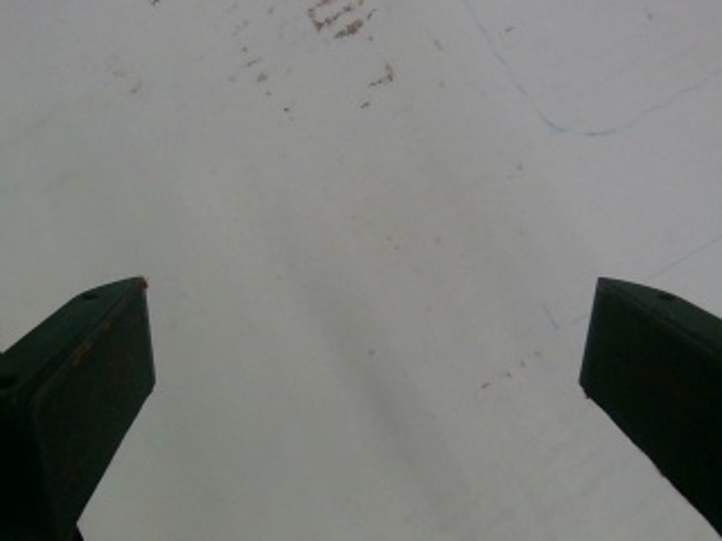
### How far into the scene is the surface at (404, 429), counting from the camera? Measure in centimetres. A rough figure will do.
The depth is 24 centimetres.

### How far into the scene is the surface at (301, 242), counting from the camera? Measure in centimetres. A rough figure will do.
The depth is 25 centimetres.

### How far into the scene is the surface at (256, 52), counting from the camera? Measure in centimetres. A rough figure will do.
The depth is 26 centimetres.

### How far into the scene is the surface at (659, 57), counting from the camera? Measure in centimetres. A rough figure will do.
The depth is 27 centimetres.

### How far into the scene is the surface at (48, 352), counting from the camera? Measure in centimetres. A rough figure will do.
The depth is 6 centimetres.

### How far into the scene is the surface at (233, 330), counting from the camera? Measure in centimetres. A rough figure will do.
The depth is 24 centimetres.

